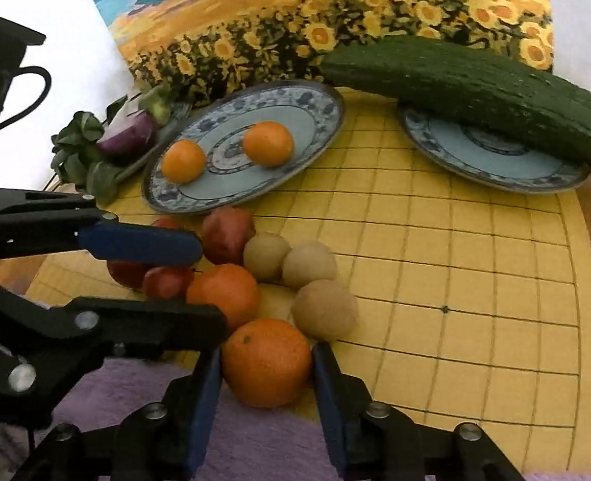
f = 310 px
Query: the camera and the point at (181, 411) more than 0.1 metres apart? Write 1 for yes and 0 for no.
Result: 0
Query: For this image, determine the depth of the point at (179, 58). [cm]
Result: It's roughly 31.8 centimetres from the lens.
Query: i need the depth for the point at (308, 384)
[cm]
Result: Roughly 10.8 centimetres from the viewpoint.
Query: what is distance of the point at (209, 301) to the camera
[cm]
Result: Around 12.8 centimetres.
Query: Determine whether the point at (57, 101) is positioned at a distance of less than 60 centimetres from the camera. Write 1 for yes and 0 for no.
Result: 1
